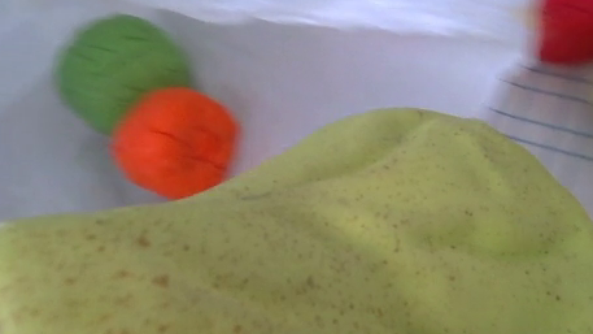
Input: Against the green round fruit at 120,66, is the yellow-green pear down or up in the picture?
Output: down
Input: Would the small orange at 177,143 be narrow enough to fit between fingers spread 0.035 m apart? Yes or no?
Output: no
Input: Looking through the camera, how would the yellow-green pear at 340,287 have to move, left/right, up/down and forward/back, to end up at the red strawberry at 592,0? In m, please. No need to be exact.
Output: 0.11 m to the right, 0.08 m up and 0.17 m forward
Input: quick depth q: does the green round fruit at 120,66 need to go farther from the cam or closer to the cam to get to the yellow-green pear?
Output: closer
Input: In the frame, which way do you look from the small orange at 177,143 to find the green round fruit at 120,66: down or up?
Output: up
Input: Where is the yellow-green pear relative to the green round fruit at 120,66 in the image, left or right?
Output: right
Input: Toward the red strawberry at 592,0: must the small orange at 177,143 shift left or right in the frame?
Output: right
